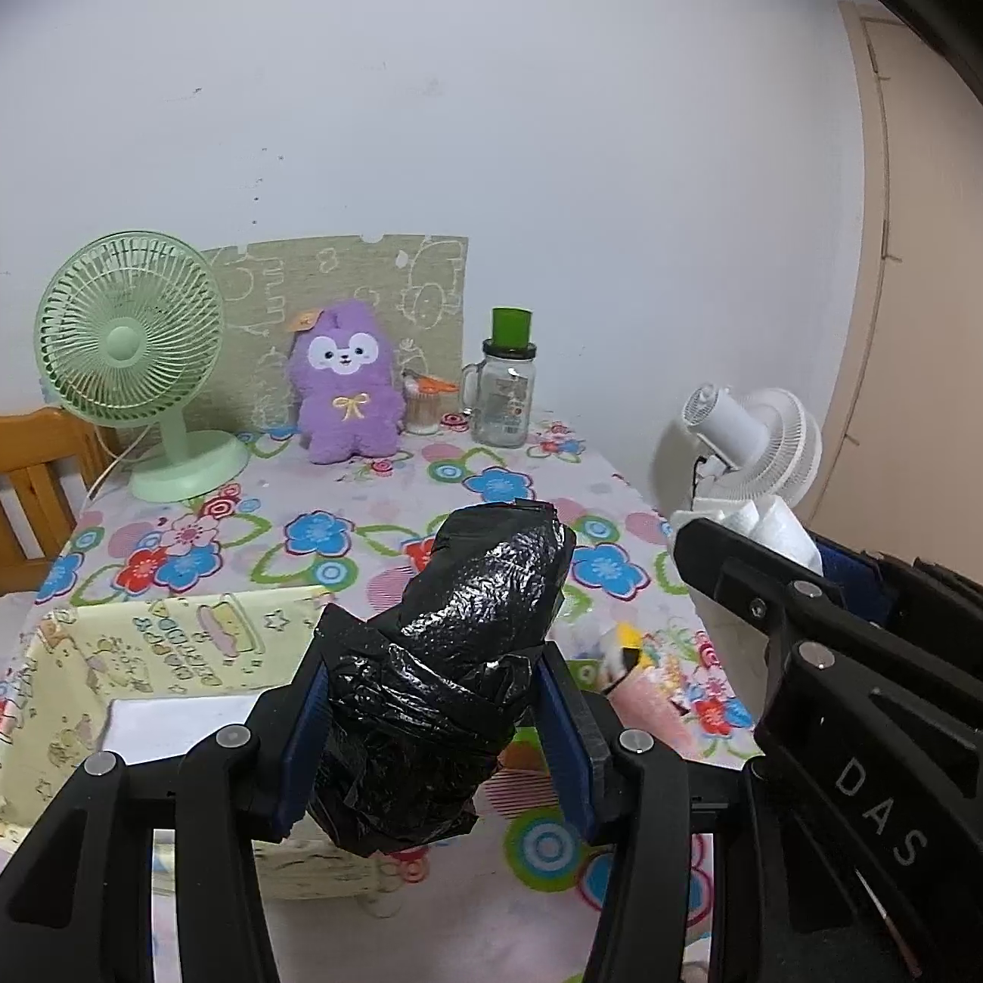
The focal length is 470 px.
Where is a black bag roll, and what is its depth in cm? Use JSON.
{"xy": [456, 643], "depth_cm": 10.5}
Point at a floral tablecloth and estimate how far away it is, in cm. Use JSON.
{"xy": [501, 485], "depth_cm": 54.6}
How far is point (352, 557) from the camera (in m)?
0.43
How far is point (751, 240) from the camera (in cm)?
62.8
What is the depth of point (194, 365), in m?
0.42
